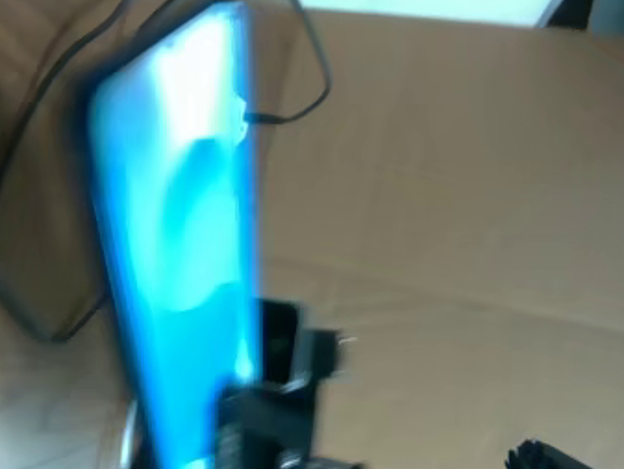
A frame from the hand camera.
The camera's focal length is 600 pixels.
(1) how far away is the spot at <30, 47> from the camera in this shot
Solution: 321mm, roughly.
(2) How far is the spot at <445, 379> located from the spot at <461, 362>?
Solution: About 36mm.
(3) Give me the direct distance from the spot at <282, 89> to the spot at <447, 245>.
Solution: Looks like 368mm.
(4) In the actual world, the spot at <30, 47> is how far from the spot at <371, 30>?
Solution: About 758mm.
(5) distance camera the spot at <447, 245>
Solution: It's about 969mm away.
